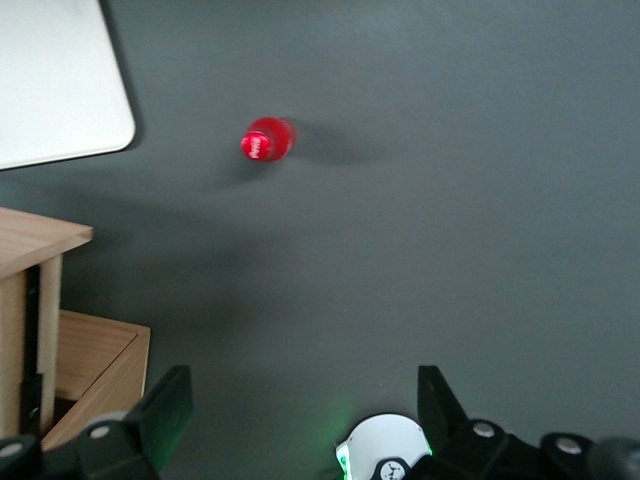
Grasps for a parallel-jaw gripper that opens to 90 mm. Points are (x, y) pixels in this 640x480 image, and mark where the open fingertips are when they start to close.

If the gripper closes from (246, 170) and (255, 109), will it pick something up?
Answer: Yes

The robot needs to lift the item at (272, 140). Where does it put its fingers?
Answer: [[253, 117], [280, 166]]

